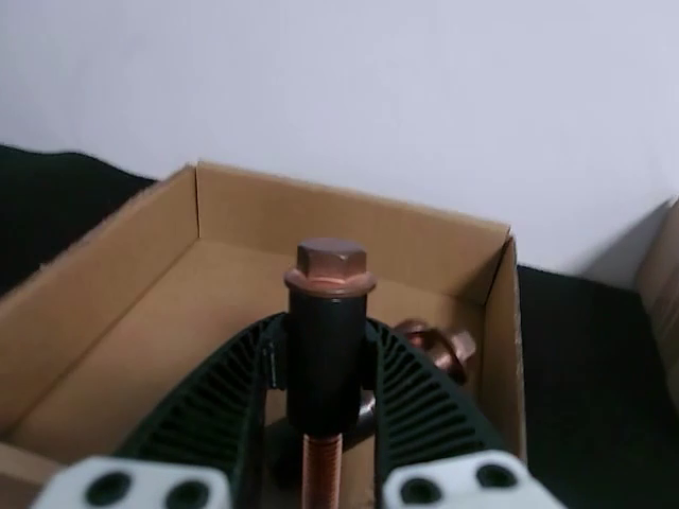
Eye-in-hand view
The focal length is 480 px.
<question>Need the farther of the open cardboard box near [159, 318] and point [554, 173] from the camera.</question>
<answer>point [554, 173]</answer>
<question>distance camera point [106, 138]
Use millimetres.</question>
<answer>302</answer>
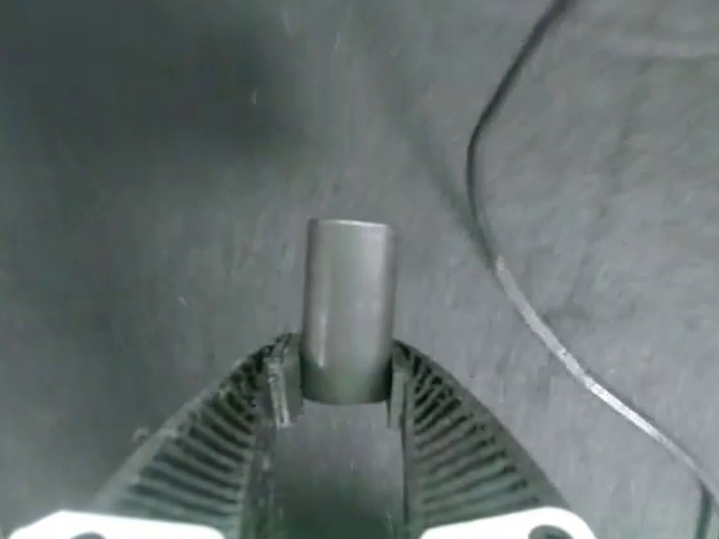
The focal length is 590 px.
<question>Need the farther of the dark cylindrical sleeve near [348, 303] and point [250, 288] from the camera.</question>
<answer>point [250, 288]</answer>
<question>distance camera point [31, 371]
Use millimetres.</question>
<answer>228</answer>
